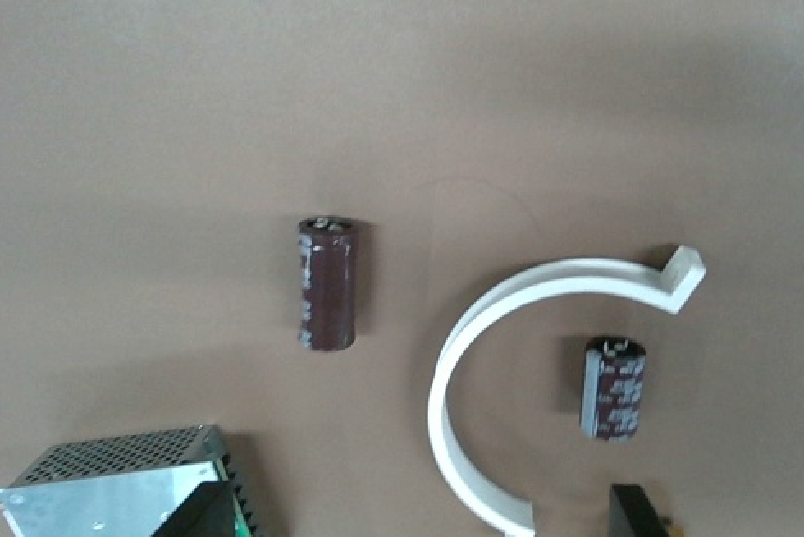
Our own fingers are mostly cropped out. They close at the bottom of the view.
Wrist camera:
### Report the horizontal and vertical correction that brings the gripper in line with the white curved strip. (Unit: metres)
right by 0.107, up by 0.045

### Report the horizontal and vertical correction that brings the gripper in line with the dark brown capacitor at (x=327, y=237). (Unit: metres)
left by 0.052, up by 0.069

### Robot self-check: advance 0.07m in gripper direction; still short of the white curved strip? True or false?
true

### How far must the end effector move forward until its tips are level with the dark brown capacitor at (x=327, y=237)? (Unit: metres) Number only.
0.139

